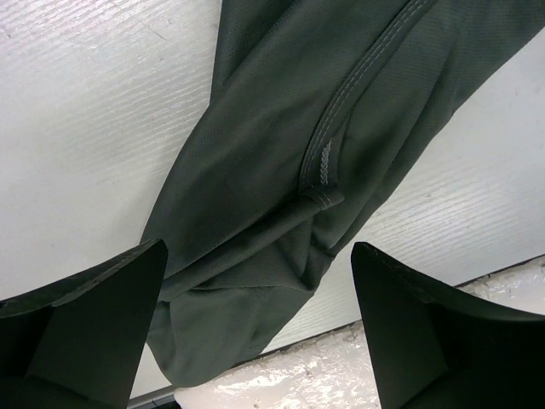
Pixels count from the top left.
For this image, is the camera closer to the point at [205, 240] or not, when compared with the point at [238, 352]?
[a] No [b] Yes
b
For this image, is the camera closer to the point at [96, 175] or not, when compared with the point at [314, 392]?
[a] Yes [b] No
a
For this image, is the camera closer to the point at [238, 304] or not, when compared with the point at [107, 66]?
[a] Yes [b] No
b
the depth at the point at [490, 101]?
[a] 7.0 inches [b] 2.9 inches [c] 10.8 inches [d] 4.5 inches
a
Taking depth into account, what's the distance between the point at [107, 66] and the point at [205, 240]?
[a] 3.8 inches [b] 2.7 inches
a
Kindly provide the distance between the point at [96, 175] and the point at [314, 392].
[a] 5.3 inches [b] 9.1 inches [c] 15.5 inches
b
